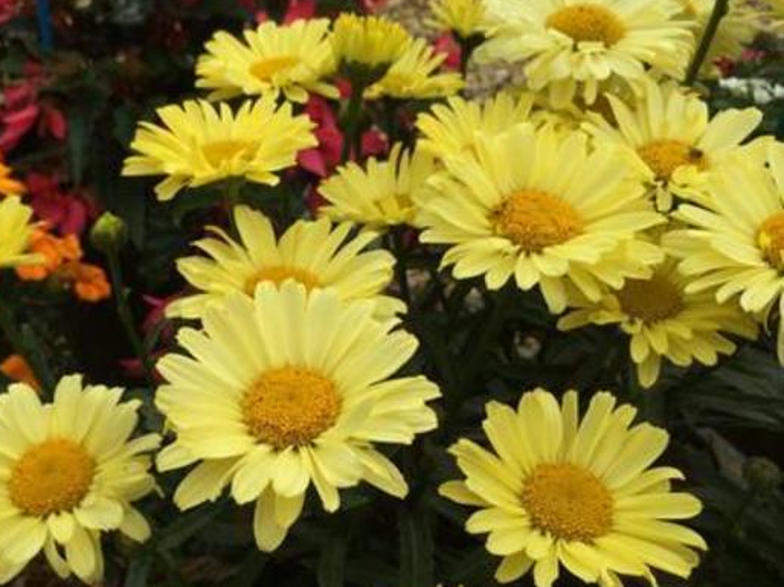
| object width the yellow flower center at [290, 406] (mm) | 33 |
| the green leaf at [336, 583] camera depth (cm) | 67.3 |
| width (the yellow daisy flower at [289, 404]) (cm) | 7.9 |
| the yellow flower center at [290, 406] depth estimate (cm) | 62.1 |
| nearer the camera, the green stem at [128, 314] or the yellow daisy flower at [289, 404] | yellow daisy flower |
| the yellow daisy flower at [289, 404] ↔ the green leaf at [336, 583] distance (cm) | 8.7 |
